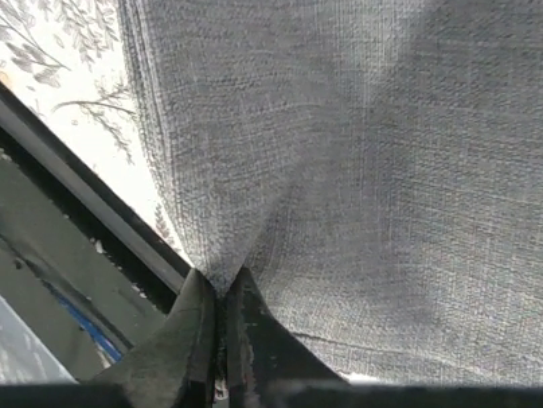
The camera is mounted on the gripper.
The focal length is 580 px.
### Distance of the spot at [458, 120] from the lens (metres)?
0.142 metres

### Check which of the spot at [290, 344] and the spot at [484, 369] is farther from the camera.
the spot at [484, 369]

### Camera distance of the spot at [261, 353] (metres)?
0.088 metres

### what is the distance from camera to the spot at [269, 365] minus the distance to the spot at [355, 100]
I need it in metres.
-0.069 metres

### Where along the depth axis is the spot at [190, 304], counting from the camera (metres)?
0.112 metres

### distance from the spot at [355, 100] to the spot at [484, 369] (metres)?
0.083 metres

